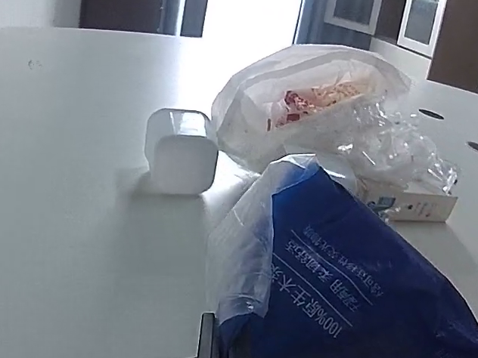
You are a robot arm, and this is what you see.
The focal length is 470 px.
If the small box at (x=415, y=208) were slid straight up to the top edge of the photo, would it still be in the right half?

yes

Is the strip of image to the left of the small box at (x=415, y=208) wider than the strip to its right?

yes

